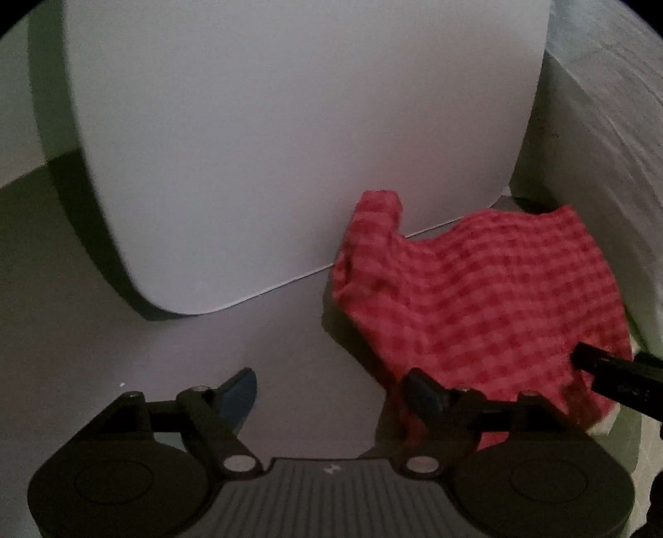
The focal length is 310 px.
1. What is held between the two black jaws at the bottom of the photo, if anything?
Nothing
2. How much distance lies between the spot at (341,150) and the upright board at (289,145), point to point in centimetres? Tell me briefly.
roughly 3.1 cm
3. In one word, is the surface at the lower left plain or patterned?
Plain
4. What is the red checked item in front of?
The red checked item is in front of a white board with rounded corners.
5. I'd like the distance from the camera to the cloth at (476,298). Report lengths in centimetres. Tell me briefly.
Roughly 17.0 cm from the viewpoint.
6. How far does the camera sit from the upright board at (289,145) in centimetres? Tell me briefly.
13.7 cm or so.
